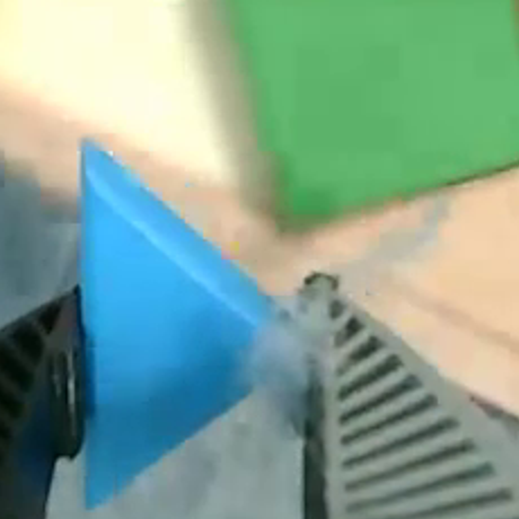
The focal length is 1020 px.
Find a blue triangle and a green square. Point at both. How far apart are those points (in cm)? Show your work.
Blue triangle: pixel (177, 314), depth: about 11.9 cm
Green square: pixel (382, 39), depth: about 13.0 cm
Difference across the image: about 4.2 cm
Depth difference = 13.0 - 11.9 = 1.1 cm
Total distance = sqrt(difference across the image^2 + depth difference^2) = sqrt(4.2^2 + 1.1^2) = 4.3 cm
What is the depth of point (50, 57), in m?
0.144
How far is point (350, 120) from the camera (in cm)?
13.4
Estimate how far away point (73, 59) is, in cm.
14.4
